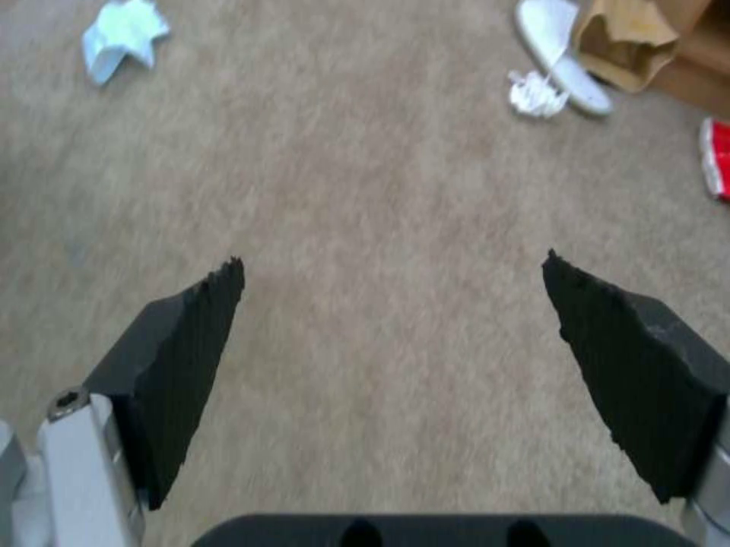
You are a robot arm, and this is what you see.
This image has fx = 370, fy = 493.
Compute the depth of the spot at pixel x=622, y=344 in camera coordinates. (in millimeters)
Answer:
Around 94 mm.
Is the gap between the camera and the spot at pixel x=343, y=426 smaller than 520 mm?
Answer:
yes
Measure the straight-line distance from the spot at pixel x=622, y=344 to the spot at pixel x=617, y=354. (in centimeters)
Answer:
They're about 0.3 cm apart.
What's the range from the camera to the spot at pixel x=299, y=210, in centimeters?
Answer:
Around 41.8 cm.
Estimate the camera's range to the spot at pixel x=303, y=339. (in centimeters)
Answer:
35.1 cm or so.
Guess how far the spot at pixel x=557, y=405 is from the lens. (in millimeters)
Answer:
Depth: 368 mm.
